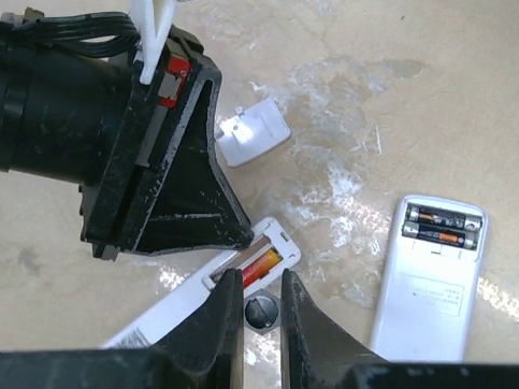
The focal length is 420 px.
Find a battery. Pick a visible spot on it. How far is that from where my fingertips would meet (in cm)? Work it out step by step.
Where the fingertips would meet: pixel (263, 279), depth ~ 14.9 cm
Battery: pixel (458, 239), depth ~ 25.7 cm
Forward = object depth - fingertip depth = 25.7 - 14.9 = 10.8 cm
Right of the fingertips ~ 11.8 cm
Down from the fingertips ~ -1.2 cm
Total distance = sqrt(forward**2 + right**2 + down**2) = sqrt(10.8**2 + 11.8**2 + (-1.2)**2) = 16.0 cm
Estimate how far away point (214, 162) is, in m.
0.198
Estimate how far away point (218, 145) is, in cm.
29.9
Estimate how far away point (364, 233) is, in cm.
28.0
